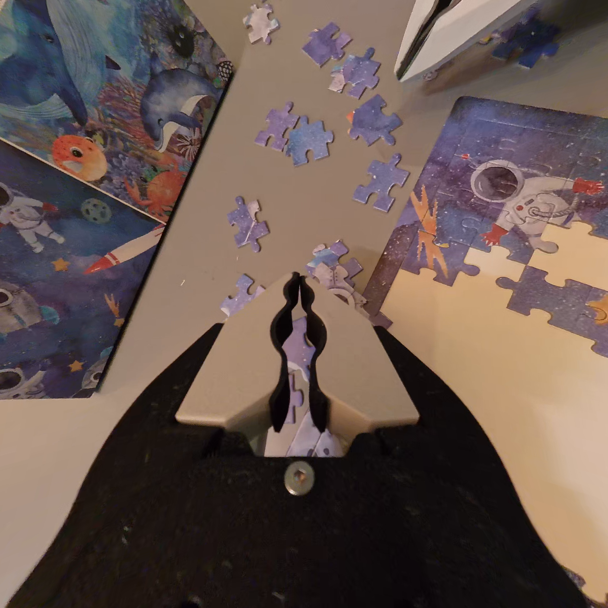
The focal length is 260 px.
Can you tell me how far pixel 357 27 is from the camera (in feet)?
0.660

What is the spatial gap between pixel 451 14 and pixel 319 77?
0.109 m

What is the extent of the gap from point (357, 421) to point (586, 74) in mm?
248

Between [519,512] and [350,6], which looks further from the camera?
[350,6]

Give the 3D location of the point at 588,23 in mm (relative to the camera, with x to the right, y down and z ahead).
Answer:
(177, -175, 159)

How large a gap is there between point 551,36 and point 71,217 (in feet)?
1.089

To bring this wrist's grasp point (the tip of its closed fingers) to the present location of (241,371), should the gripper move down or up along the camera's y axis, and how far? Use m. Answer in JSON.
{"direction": "down", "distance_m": 0.035}

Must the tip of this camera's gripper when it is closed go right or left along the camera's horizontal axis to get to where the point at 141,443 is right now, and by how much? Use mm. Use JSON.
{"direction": "left", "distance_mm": 38}

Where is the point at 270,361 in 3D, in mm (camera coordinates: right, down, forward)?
(-11, 18, 81)

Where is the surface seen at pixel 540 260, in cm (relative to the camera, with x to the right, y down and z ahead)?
(13.5, -2.5, 14.5)

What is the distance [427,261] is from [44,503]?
33.9 centimetres

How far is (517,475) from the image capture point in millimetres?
132

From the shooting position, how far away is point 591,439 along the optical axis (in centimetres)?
12.7

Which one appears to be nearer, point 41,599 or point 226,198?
point 41,599

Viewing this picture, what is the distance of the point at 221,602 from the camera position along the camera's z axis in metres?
0.037

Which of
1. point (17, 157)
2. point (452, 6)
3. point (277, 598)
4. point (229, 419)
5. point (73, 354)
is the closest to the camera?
point (277, 598)

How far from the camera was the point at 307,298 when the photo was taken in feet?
0.402

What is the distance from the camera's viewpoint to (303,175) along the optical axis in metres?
0.192

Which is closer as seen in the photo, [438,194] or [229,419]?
[229,419]

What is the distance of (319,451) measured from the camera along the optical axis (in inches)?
6.20

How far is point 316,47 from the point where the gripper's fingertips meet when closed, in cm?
20.2

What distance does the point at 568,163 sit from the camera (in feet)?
0.490

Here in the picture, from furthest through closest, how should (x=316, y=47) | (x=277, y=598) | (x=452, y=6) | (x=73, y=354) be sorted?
(x=316, y=47)
(x=73, y=354)
(x=452, y=6)
(x=277, y=598)

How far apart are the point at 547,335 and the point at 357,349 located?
0.413 ft

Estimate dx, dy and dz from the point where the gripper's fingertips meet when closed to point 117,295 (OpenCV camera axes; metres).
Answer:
(-0.144, 0.008, 0.045)

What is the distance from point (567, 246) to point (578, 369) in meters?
0.067

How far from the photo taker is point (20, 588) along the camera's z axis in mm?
41
